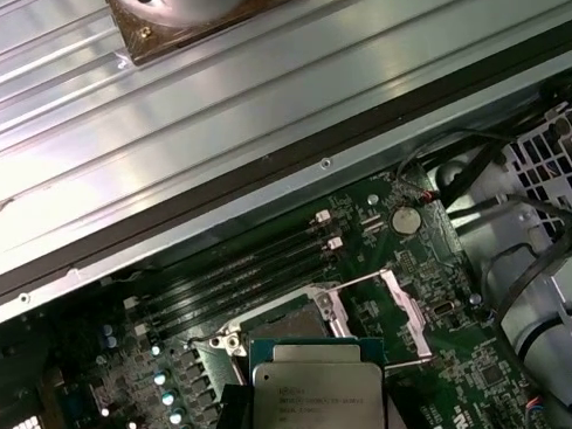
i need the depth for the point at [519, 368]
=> 31.9 cm
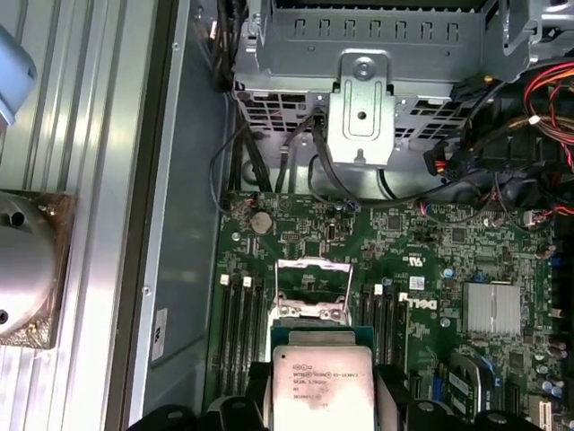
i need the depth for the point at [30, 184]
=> 38.1 cm
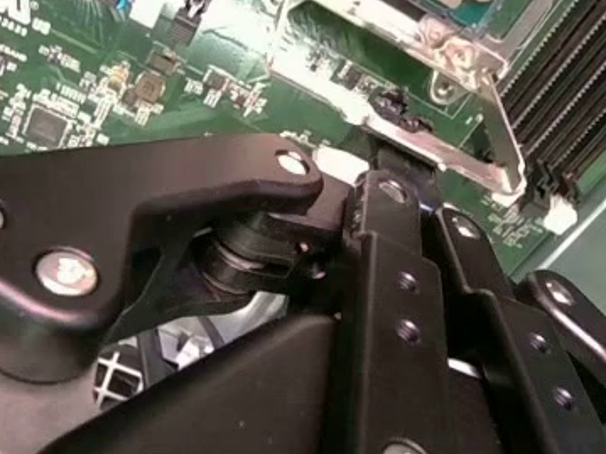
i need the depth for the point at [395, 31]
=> 18.1 cm
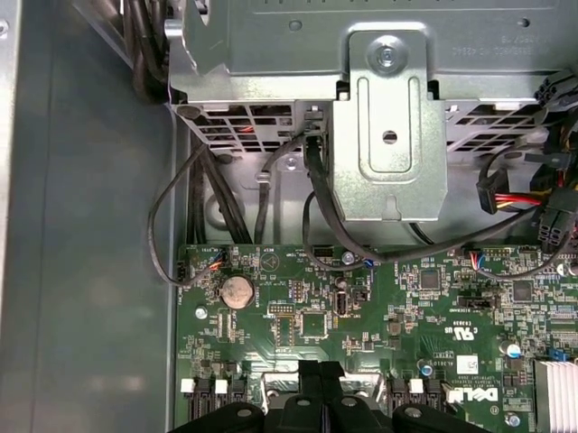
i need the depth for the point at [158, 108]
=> 20.9 cm
